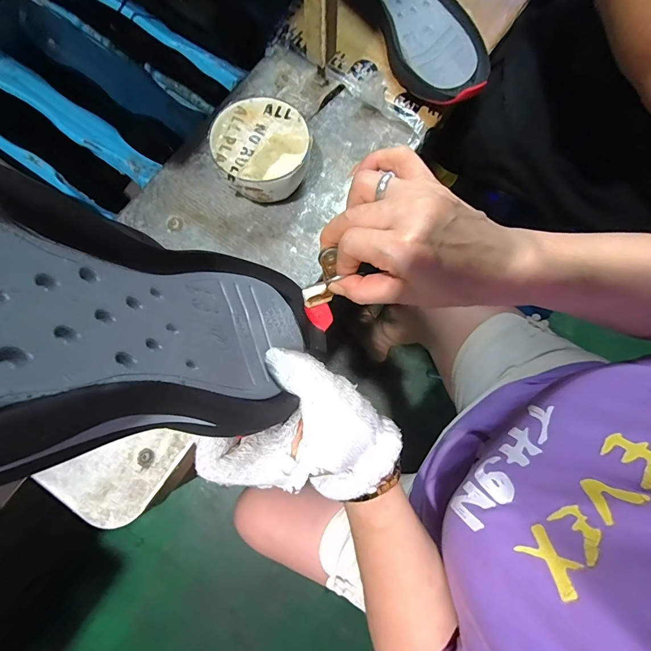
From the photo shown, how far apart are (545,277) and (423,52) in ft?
1.261

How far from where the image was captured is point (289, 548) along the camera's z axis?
531 millimetres

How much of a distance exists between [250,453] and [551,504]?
0.189m

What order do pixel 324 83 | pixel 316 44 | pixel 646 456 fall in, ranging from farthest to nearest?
pixel 324 83, pixel 316 44, pixel 646 456

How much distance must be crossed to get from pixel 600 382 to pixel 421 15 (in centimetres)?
48.7

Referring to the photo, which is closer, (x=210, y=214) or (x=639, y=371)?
(x=639, y=371)

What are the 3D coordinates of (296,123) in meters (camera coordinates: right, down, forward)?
(-0.031, -0.215, 0.390)

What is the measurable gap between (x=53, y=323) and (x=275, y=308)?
16.6cm

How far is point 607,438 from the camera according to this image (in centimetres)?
23.1

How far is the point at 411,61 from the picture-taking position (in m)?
0.451

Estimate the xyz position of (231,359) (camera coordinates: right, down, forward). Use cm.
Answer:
(-5.1, 1.9, 20.0)

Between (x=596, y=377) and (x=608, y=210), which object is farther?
(x=608, y=210)

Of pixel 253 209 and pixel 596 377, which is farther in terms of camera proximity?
pixel 253 209

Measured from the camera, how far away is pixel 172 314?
18.0 centimetres

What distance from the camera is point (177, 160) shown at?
1.464 ft

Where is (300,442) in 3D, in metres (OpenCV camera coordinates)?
(-0.015, 0.069, 0.217)

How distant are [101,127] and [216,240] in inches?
11.87

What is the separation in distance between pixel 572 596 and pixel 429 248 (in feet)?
0.643

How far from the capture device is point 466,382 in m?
0.526

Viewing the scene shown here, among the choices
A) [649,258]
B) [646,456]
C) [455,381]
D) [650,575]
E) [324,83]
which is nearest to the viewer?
[650,575]

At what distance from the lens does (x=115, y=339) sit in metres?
0.137

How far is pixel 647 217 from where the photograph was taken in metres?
0.457

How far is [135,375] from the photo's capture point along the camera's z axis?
13.0cm
